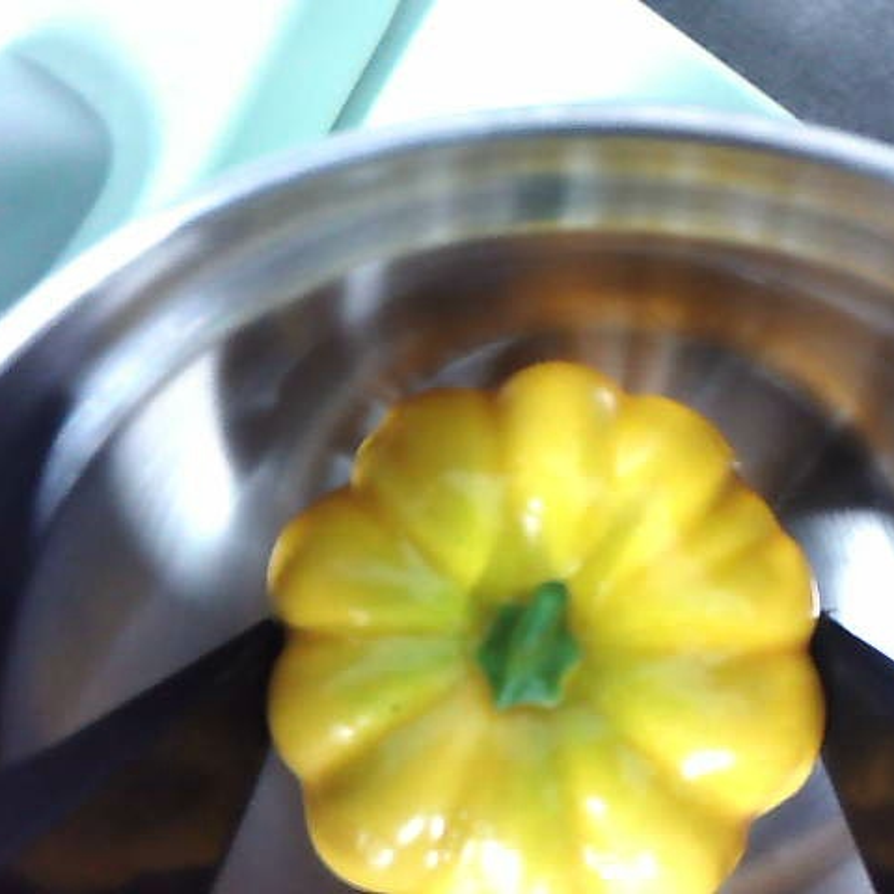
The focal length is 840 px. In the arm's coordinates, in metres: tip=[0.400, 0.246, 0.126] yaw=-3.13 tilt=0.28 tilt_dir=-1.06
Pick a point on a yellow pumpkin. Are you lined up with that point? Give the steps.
Yellow pumpkin: at (546, 617)
Spot straight below the gripper: (548, 645)
Offset right in the image ≈ 0.002 m
Offset up in the image ≈ 0.011 m
Image right, in the arm's axes = (cos(yaw), sin(yaw)) = (cos(-3.13), sin(-3.13)) = (-1.000, -0.012)
Image up, in the arm's axes = (-sin(yaw), cos(yaw)) = (0.012, -1.000)
Move = offset right × image right + offset up × image up = 0.002 × (-1.000, -0.012) + 0.011 × (0.012, -1.000) = (-0.002, -0.011) m
Goal = tip + move = (0.400, 0.246) + (-0.002, -0.011) = (0.398, 0.235) m
Length of the move = √((-0.002)² + (-0.011)²) = 0.011 m
Lined up (within 0.02 m)? 0.011 < 0.02, so yes
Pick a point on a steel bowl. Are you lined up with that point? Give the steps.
Steel bowl: at (546, 177)
Spot straight below the gripper: (548, 645)
Offset right in the image ≈ -0.002 m
Offset up in the image ≈ 0.067 m
Image right, in the arm's axes = (cos(yaw), sin(yaw)) = (cos(-3.13), sin(-3.13)) = (-1.000, -0.012)
Image up, in the arm's axes = (-sin(yaw), cos(yaw)) = (0.012, -1.000)
Move = offset right × image right + offset up × image up = -0.002 × (-1.000, -0.012) + 0.067 × (0.012, -1.000) = (0.003, -0.067) m
Goal = tip + move = (0.400, 0.246) + (0.003, -0.067) = (0.403, 0.179) m
Length of the move = √(0.003² + (-0.067)²) = 0.067 m
Lined up (within 0.02 m)? 0.067 ≥ 0.02, so no
